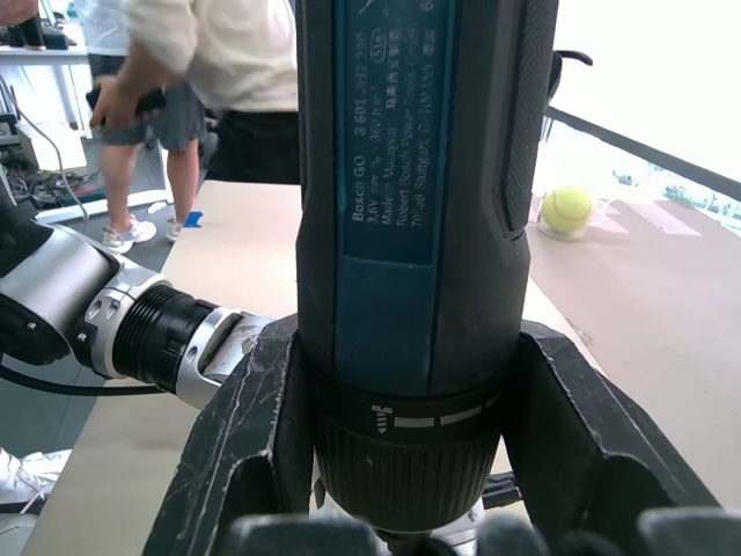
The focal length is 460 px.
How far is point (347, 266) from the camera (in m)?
0.066
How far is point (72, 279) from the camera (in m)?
0.248
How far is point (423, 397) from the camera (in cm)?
7.0
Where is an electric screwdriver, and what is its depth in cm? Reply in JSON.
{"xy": [420, 110], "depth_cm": 5.8}
